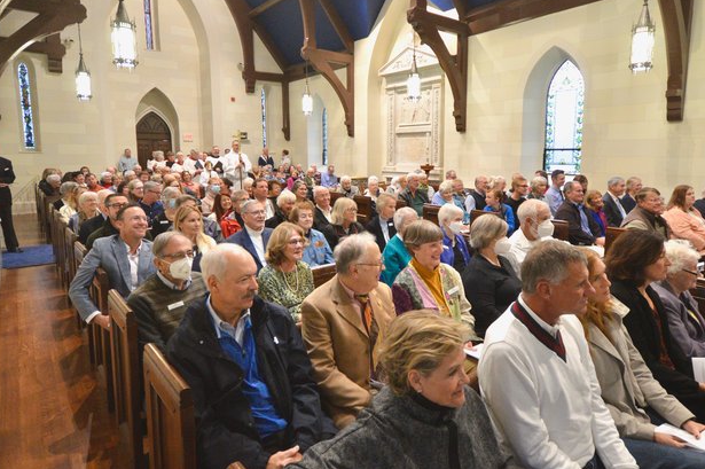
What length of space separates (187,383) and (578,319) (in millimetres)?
1438

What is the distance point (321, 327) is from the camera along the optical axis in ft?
6.54

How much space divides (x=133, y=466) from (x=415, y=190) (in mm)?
5055

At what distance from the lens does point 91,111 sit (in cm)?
1136

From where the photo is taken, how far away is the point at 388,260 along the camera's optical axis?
3.01m

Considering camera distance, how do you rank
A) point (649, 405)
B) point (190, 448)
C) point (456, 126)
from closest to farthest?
1. point (190, 448)
2. point (649, 405)
3. point (456, 126)

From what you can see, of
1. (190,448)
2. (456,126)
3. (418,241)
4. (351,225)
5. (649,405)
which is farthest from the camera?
(456,126)

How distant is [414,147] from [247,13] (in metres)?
6.63

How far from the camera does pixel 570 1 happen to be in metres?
7.02

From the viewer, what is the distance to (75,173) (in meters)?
9.58

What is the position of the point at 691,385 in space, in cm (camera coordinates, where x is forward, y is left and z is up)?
(199, -144, -64)

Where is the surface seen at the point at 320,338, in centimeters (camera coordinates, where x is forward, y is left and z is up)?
(199, 13, -43)

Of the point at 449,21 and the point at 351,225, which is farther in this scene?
the point at 449,21

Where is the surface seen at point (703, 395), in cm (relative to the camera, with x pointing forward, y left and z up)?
(198, -148, -67)

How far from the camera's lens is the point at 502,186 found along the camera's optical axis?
19.4ft

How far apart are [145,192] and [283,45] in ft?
33.1

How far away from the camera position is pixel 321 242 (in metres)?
3.68

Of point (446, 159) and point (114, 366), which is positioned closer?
point (114, 366)

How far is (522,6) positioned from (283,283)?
7.25 metres

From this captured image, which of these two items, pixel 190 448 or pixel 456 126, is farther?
pixel 456 126

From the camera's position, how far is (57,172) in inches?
353

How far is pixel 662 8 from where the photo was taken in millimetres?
5680

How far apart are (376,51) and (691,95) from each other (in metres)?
6.77
